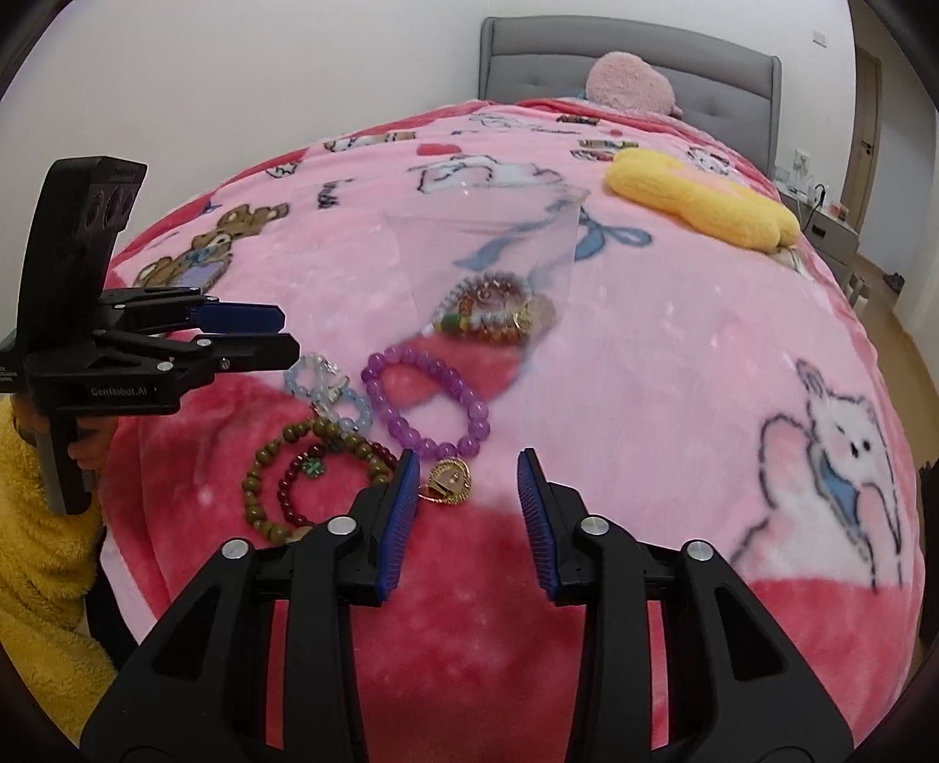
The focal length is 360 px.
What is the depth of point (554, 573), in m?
0.065
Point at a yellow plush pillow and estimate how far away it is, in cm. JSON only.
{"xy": [725, 210], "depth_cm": 31.0}
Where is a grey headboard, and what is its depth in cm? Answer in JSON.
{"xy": [529, 64], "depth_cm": 133.7}
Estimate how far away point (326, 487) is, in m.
0.143
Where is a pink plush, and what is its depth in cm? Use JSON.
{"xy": [621, 80], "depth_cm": 106.8}
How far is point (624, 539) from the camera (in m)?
0.069
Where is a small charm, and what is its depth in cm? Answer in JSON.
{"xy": [448, 480], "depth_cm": 14.2}
